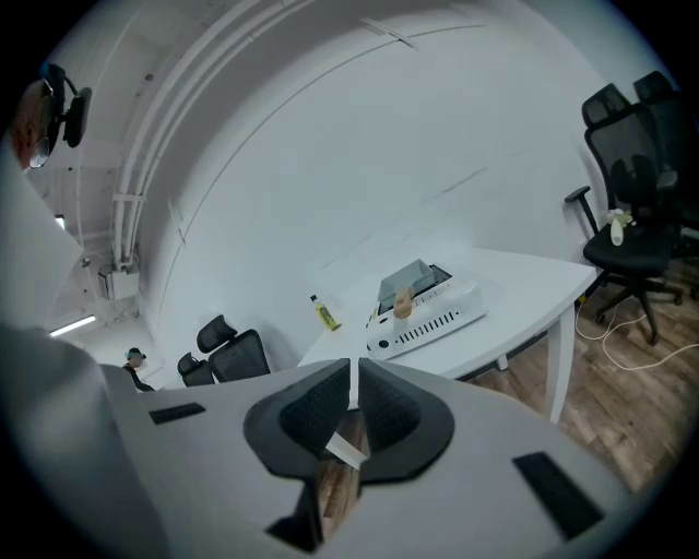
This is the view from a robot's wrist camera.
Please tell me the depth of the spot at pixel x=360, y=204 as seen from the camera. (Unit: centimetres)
79.3
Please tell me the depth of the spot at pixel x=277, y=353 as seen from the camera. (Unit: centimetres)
116.7
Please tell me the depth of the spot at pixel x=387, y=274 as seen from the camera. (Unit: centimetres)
83.9
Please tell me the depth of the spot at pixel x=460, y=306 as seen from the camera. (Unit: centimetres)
28.6
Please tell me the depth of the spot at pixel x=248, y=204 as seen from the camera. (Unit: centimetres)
94.7
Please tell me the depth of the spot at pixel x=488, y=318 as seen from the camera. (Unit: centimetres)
27.1
